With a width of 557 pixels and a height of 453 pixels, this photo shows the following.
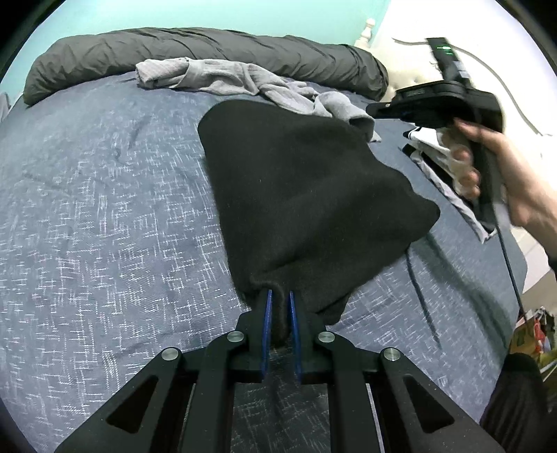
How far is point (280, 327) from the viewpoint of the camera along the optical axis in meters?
0.120

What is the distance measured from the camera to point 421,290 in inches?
8.38

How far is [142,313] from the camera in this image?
0.125m

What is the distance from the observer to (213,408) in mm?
41

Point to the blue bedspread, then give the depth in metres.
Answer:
[97,216], 0.147 metres

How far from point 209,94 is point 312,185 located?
0.443m

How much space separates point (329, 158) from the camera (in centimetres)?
16.9

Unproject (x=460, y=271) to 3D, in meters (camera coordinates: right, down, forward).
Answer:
(0.301, 0.057, 0.257)

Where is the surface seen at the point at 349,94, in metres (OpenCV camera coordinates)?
(0.342, -0.694, 0.838)

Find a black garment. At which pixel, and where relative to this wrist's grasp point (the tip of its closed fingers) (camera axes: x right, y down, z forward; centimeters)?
(306, 194), offset (1.9, -6.4, 1.6)

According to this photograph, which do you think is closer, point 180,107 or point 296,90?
point 180,107

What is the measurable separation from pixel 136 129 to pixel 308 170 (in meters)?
0.280

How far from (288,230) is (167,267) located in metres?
0.100

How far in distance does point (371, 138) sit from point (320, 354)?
1.764 feet

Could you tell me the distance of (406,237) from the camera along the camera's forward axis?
0.184 metres

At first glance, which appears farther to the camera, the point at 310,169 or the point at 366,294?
the point at 366,294

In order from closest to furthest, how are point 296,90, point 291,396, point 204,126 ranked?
point 291,396 → point 204,126 → point 296,90

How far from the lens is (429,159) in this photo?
1.529ft

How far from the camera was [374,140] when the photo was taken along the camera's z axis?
0.500 m
